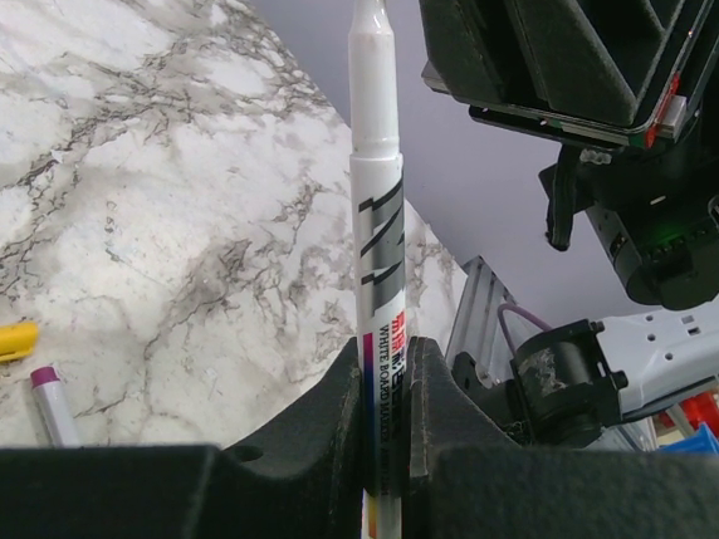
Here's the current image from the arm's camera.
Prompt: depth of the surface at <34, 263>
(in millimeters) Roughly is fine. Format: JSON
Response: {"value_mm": 281}

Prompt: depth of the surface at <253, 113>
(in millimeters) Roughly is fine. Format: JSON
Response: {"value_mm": 509}

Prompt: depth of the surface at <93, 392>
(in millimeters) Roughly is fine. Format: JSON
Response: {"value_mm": 267}

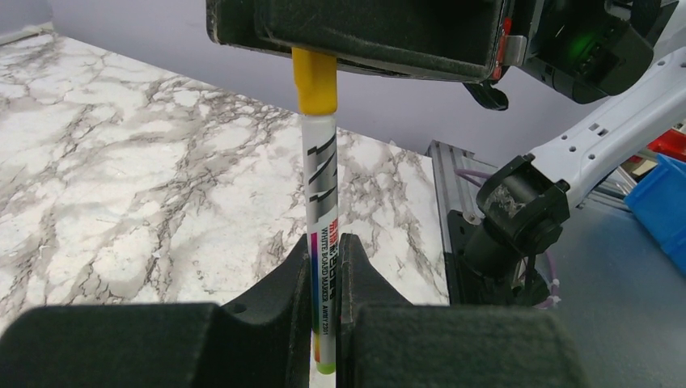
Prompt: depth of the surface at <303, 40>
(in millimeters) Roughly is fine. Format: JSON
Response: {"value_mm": 75}

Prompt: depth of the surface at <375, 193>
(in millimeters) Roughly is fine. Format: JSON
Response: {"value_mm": 518}

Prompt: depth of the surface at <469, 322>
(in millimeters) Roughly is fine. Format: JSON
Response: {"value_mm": 33}

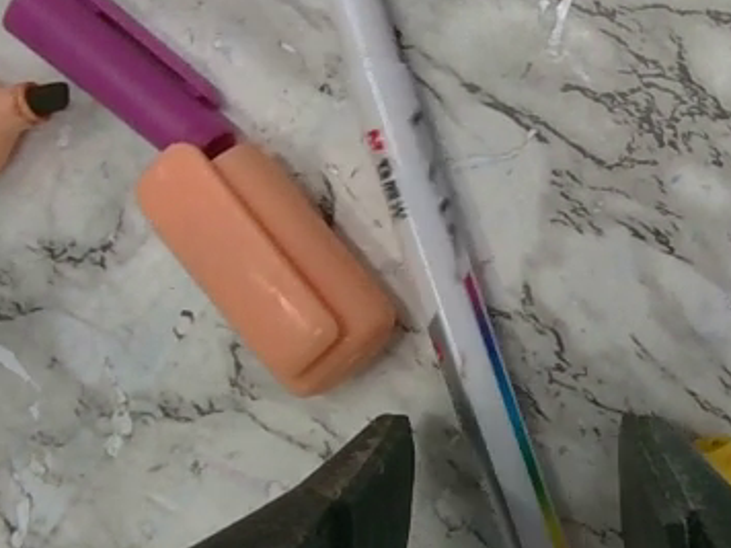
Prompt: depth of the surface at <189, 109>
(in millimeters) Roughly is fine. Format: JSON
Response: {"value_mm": 160}

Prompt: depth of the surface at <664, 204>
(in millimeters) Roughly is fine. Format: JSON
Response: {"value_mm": 139}

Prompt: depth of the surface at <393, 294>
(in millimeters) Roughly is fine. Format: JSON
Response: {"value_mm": 158}

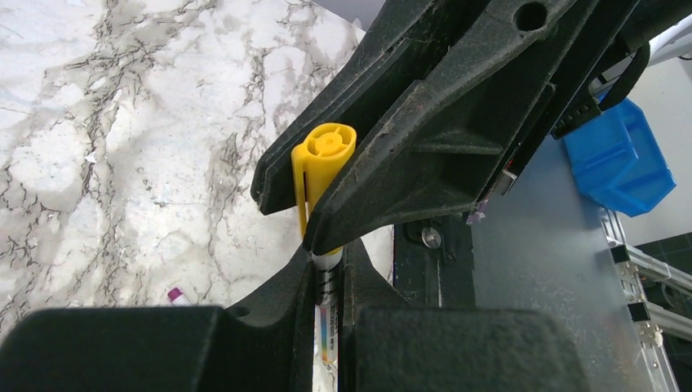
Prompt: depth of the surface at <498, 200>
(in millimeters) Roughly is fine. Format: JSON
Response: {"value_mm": 563}

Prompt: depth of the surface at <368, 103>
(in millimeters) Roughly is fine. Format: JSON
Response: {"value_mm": 100}

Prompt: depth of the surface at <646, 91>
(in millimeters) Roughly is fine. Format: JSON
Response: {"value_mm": 2118}

